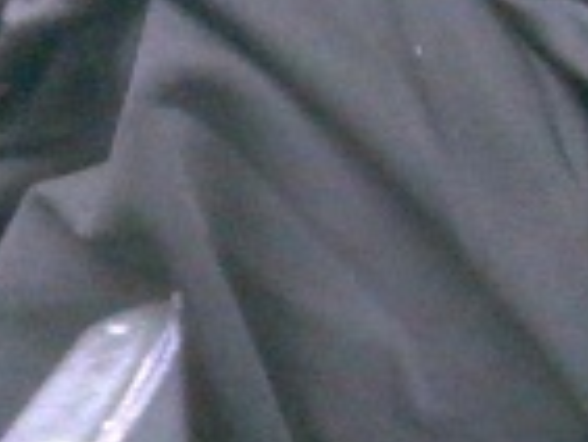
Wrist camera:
the spot at pixel (456, 327) z-depth = 9 cm
the black cloth near (385, 235) distance from viewpoint = 10 cm
lens-to-spot at pixel (193, 394) distance = 10 cm
the spot at pixel (394, 118) depth estimate = 9 cm
the spot at pixel (502, 210) camera range = 9 cm
the spot at pixel (402, 439) distance from lens = 9 cm
depth reading for the spot at pixel (168, 364) = 9 cm
